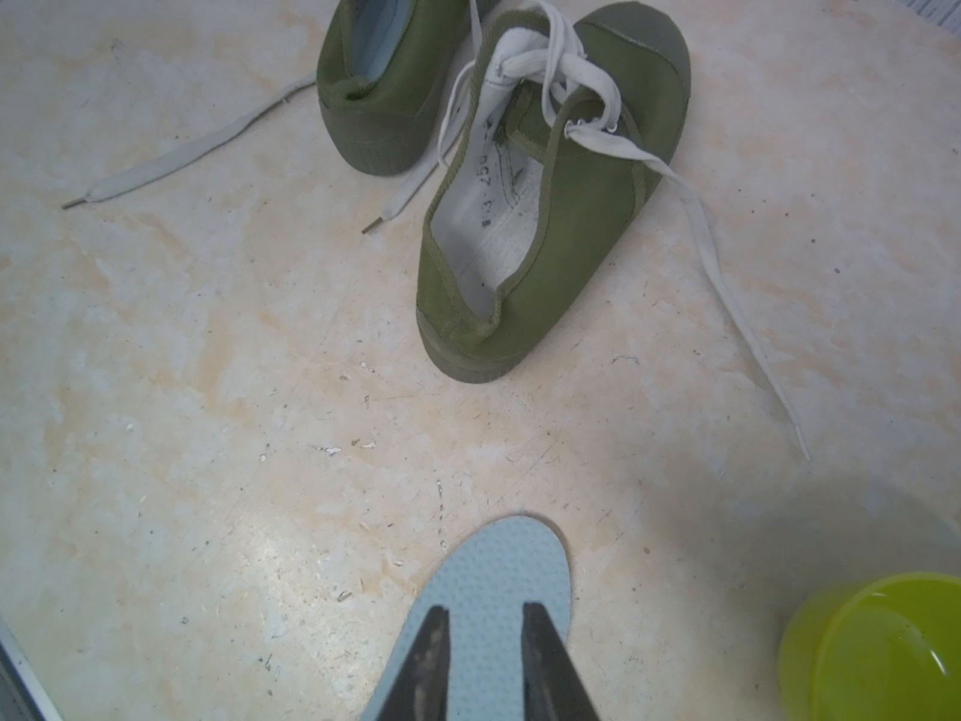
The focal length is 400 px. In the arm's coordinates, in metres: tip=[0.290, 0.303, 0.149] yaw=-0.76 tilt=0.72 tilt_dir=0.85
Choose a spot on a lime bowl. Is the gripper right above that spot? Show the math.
Lime bowl: pixel (900, 647)
Where the gripper would land: (499, 544)
Gap right in the image ~ 0.202 m
Gap up in the image ~ -0.043 m
Image right, in the arm's axes = (cos(yaw), sin(yaw)) = (cos(-0.76), sin(-0.76)) = (0.725, -0.689)
Image up, in the arm's axes = (-sin(yaw), cos(yaw)) = (0.689, 0.725)
Move = gap right * image right + gap up * image up = 0.202 * (0.725, -0.689) + (-0.043) * (0.689, 0.725) = (0.117, -0.170) m
Target = tip + move = (0.290, 0.303) + (0.117, -0.170) = (0.407, 0.133) m
Length of the move = sqrt(0.117**2 + (-0.170)**2) = 0.206 m
Lined up (within 0.02 m)? 0.206 >= 0.02, so no
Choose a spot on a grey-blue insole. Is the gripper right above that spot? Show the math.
Grey-blue insole: pixel (372, 61)
Where the gripper would land: (499, 544)
Gap right in the image ~ -0.077 m
Gap up in the image ~ 0.261 m
Image right, in the arm's axes = (cos(yaw), sin(yaw)) = (cos(-0.76), sin(-0.76)) = (0.725, -0.689)
Image up, in the arm's axes = (-sin(yaw), cos(yaw)) = (0.689, 0.725)
Move = gap right * image right + gap up * image up = -0.077 * (0.725, -0.689) + 0.261 * (0.689, 0.725) = (0.124, 0.242) m
Target = tip + move = (0.290, 0.303) + (0.124, 0.242) = (0.414, 0.545) m
Length of the move = sqrt(0.124**2 + 0.242**2) = 0.272 m
Lined up (within 0.02 m)? 0.272 >= 0.02, so no
